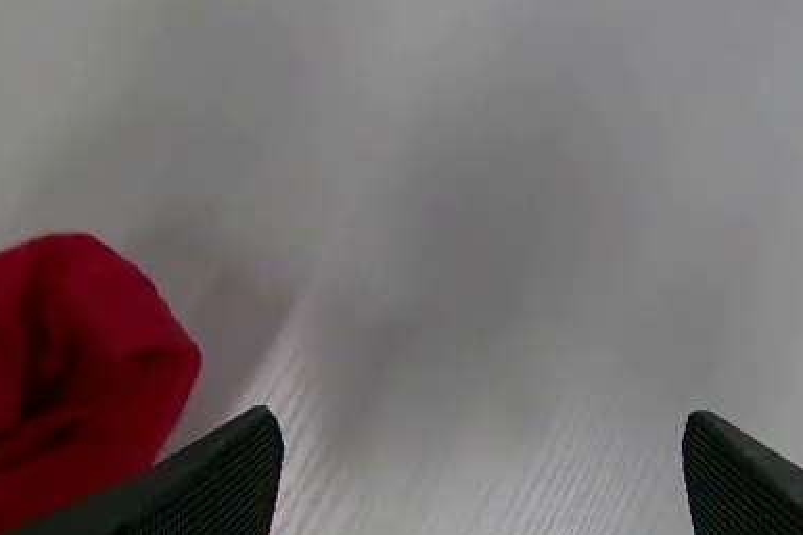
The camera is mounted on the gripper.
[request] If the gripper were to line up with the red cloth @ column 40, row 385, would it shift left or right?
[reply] Left
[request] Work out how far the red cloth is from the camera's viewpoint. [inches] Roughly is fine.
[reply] 7 inches
